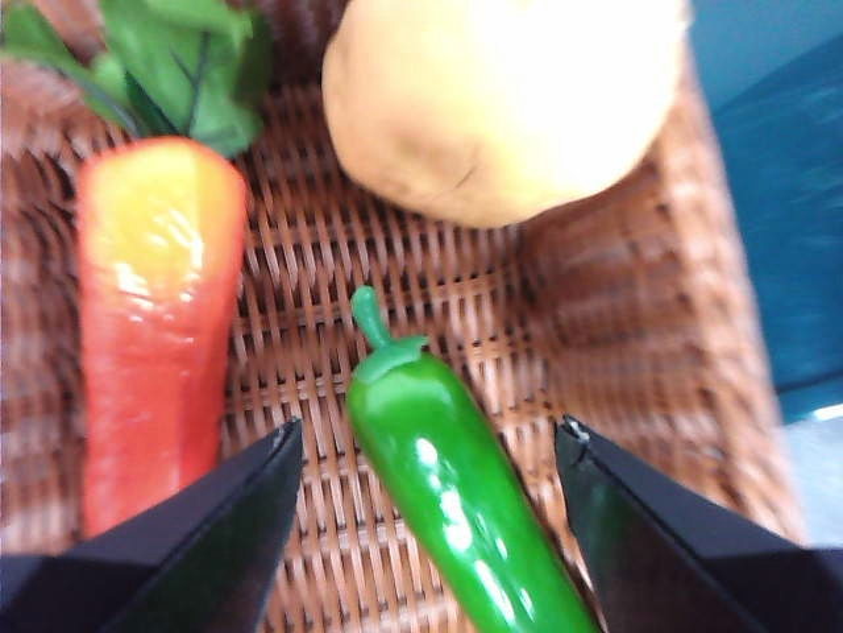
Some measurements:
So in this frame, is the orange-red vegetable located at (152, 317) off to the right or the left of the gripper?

left

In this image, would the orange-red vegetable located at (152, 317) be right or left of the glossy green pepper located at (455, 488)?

left

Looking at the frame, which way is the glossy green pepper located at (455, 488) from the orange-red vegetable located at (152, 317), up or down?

down

